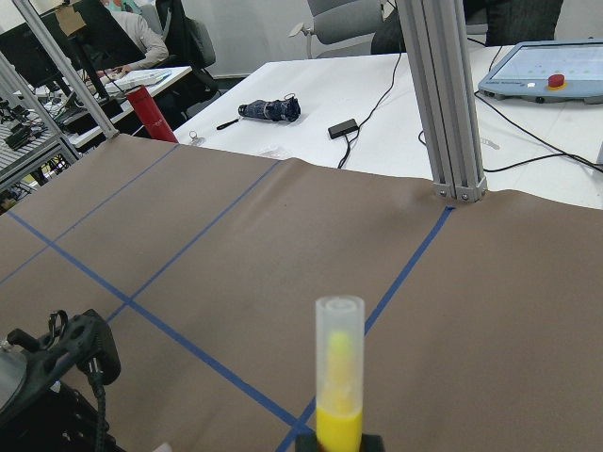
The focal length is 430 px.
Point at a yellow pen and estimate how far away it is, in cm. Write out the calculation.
Location: (340, 314)
Edge pixels: (317, 373), (362, 373)
Size in pixels = 362 - 317 = 45 px
Physical size ≈ 1.4 cm
Depth = focal length * physical size / size in pixels = 430 * 1.4 / 45 = 13.4 cm
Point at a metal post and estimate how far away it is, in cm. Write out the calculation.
Location: (431, 24)
Edge pixels: (419, 103), (472, 95)
Size in pixels = sqrt((472 - 419)^2 + (103 - 95)^2) = 54 px
Physical size ≈ 6.3 cm
Depth = focal length * physical size / size in pixels = 430 * 6.3 / 54 = 50.2 cm
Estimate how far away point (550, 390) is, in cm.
39.3
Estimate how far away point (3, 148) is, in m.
1.98
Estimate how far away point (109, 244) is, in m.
0.89
